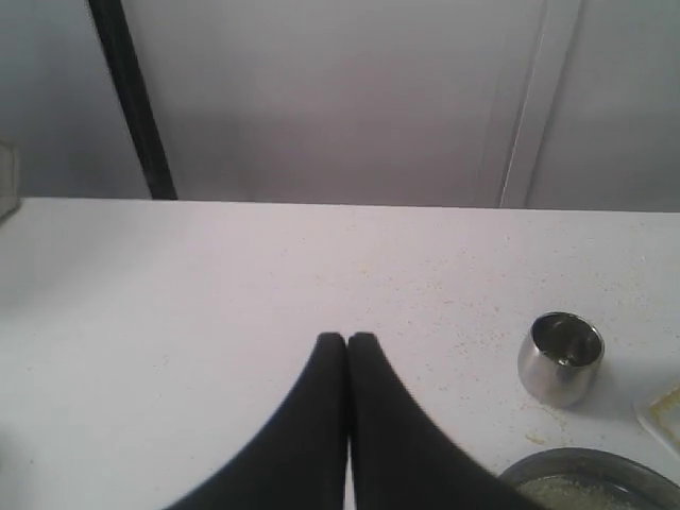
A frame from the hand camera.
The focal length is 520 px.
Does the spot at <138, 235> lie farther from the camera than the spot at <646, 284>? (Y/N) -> Y
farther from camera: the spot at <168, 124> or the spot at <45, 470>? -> spot at <168, 124>
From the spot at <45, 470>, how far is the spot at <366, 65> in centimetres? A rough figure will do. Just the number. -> 83
